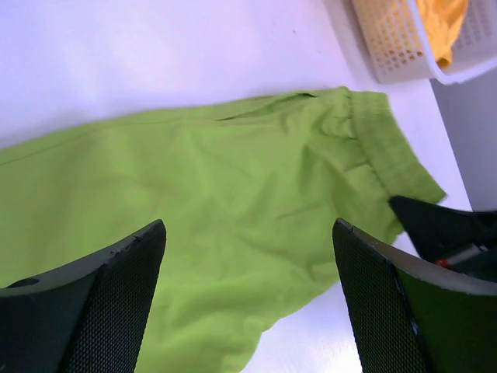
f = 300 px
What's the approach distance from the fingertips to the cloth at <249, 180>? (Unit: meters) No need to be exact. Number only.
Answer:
0.14
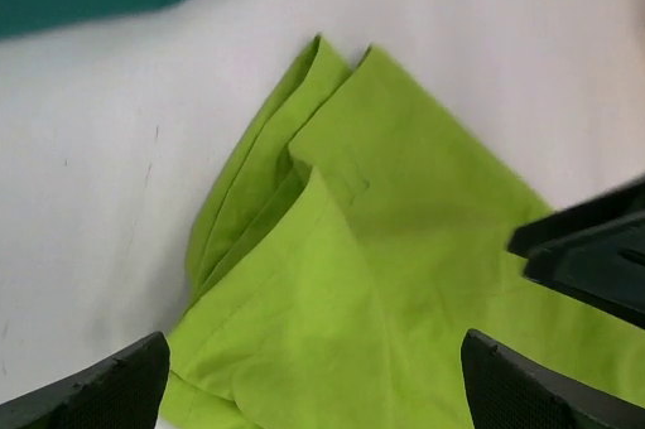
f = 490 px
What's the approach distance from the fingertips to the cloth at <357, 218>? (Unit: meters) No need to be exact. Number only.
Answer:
0.17
